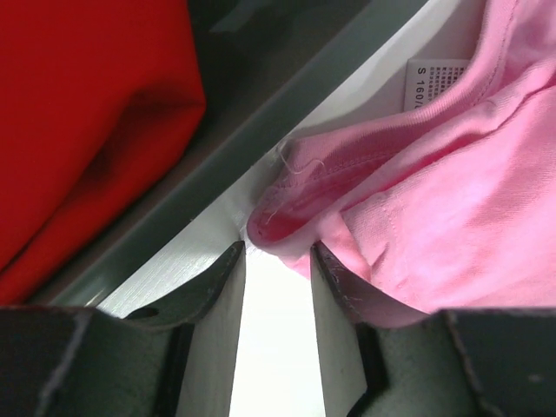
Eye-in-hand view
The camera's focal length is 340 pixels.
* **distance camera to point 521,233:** 149 millimeters
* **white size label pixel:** 439,78
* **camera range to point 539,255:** 158 millimeters
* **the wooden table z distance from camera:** Can't see any wooden table
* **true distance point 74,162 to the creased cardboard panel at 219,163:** No creased cardboard panel visible
